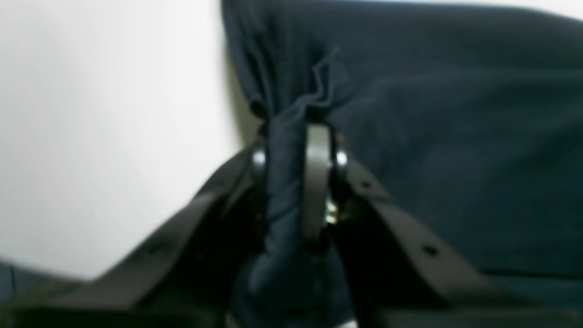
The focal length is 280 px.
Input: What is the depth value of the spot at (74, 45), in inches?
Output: It's about 6.9 inches away.
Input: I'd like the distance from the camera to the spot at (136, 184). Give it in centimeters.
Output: The depth is 17.9 centimeters.
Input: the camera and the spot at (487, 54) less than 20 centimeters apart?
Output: yes
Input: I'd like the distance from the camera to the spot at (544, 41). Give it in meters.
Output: That's 0.136 meters.
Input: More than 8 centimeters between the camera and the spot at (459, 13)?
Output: yes
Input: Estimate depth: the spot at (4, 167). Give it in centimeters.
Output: Close to 19.4 centimeters.
